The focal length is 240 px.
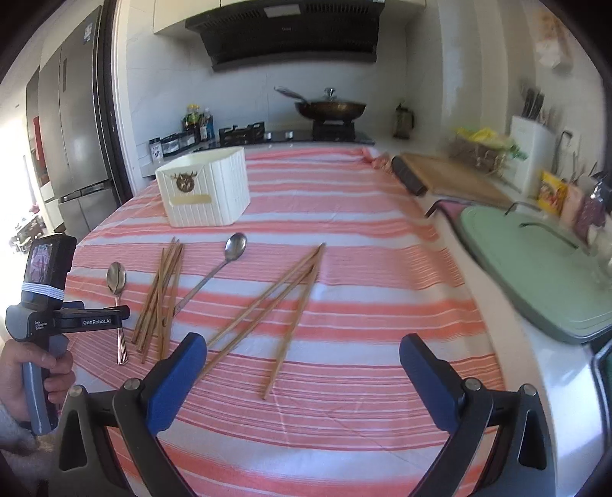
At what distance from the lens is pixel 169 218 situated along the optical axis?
1.359 ft

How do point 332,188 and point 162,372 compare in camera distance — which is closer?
point 162,372

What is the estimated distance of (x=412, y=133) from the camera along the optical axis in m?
0.946

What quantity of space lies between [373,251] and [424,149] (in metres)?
0.819

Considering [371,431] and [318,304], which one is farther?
[318,304]

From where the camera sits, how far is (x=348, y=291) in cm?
27.2

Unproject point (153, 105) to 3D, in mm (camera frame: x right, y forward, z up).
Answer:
(-713, 762, 761)

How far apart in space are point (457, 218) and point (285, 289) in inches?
10.34

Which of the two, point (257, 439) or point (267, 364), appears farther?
point (267, 364)

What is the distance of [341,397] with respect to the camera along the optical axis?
17.3cm

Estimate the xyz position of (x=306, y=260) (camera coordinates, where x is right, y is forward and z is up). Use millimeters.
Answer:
(7, 322, 5)

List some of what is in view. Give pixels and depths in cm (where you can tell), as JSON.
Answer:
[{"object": "holder", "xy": [204, 187], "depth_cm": 36.4}, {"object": "fridge", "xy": [72, 129]}, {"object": "large spoon", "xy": [116, 283], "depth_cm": 27.8}, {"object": "wooden cutting board", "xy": [451, 179], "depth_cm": 39.7}, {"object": "wok", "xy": [328, 107], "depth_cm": 76.3}, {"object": "loose chopsticks", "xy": [276, 299], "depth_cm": 26.6}]

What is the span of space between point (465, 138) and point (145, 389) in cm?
92.3

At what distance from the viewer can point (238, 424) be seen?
0.500 ft

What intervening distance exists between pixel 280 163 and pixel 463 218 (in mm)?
591

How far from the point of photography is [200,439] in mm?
137

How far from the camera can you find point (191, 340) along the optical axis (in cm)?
10.0

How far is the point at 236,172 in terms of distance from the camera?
1.292 ft
